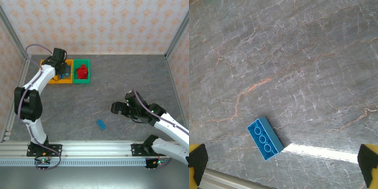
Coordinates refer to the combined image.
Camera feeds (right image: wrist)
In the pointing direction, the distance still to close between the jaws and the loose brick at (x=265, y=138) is 0.122 m.
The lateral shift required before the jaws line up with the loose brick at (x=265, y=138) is 0.026 m left.
